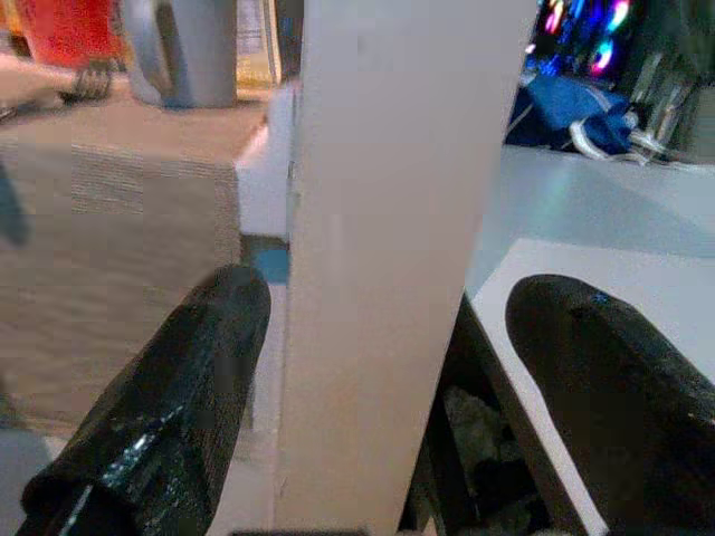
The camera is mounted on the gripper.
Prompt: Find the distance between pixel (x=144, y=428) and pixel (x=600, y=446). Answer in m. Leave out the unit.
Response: 0.069

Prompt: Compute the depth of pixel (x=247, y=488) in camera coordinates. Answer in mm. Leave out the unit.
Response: 310

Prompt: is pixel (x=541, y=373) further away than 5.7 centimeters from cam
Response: yes

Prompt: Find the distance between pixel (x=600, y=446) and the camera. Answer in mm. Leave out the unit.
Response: 73

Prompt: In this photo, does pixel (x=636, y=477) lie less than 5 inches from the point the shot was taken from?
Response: yes

